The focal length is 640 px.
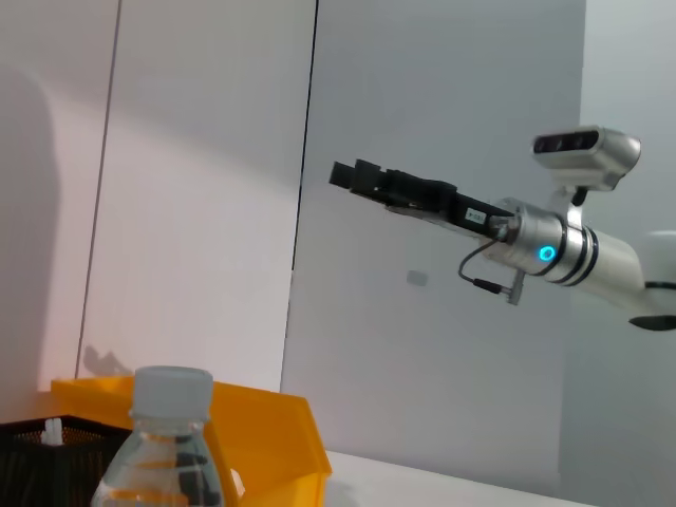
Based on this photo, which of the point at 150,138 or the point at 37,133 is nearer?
the point at 37,133

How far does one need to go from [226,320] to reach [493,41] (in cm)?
53.5

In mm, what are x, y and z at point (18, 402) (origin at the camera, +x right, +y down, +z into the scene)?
(-271, 128, 565)

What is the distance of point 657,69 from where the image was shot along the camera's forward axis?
7.713ft

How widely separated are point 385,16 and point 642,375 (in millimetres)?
1897

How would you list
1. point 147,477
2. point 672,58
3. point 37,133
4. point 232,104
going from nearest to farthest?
1. point 147,477
2. point 37,133
3. point 232,104
4. point 672,58

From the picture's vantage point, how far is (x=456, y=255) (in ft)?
2.94

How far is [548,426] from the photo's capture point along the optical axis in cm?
84.0

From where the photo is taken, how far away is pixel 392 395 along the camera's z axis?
2.973 feet

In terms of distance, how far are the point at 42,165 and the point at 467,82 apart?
1.929ft

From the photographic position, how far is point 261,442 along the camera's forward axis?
609 millimetres

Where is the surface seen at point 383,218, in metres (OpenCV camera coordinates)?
(0.078, -0.055, 0.934)

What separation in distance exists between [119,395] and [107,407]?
0.02m

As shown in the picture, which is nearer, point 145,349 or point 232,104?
point 145,349

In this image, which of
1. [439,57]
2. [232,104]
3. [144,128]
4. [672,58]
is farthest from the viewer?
[672,58]

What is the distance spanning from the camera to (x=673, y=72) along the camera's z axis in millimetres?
2332

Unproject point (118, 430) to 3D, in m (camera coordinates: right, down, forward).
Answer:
(-0.150, 0.124, 0.459)

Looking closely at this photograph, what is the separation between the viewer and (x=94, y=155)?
625 millimetres

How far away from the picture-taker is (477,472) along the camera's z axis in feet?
2.82

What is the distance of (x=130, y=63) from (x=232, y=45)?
0.611 ft

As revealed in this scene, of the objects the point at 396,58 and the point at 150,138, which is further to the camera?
the point at 396,58

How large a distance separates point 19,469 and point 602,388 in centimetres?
233.2

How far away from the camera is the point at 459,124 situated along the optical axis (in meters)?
0.91
